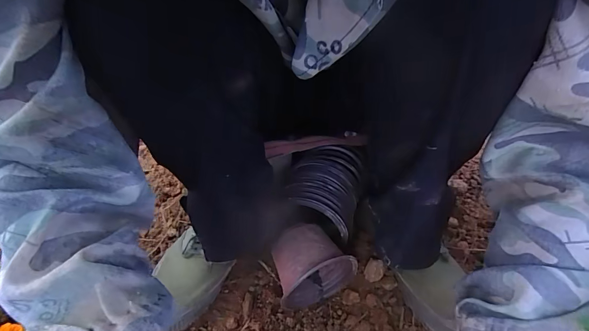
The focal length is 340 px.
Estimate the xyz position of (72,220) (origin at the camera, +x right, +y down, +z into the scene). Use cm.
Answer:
(-15.3, 3.8, 23.4)

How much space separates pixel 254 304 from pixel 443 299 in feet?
0.78

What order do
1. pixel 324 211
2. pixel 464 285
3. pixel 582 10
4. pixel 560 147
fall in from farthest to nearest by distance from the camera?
1. pixel 324 211
2. pixel 464 285
3. pixel 560 147
4. pixel 582 10

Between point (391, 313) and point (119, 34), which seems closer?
point (119, 34)

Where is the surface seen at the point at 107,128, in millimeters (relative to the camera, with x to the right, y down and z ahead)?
(-144, -29, 262)

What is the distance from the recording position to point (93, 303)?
0.693 feet

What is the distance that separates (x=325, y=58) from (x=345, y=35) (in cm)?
2.2

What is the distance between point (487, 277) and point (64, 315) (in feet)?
0.98

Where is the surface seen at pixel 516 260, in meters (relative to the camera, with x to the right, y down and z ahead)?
(0.173, 0.074, 0.265)

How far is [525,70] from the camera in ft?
0.71

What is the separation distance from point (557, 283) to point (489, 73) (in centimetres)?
15.5

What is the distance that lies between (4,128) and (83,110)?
4.4 centimetres

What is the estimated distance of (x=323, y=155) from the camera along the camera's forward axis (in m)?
0.50

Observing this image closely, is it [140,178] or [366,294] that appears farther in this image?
[366,294]

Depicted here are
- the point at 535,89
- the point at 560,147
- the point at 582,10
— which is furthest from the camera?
the point at 560,147

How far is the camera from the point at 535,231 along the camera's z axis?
25.4 cm

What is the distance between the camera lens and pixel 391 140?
31.7cm

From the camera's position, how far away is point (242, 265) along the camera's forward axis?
484mm

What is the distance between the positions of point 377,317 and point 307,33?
14.79 inches

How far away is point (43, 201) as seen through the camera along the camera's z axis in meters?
0.22

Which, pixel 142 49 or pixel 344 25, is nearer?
pixel 344 25

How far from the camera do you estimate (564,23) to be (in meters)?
0.20

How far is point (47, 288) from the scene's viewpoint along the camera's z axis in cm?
20.2
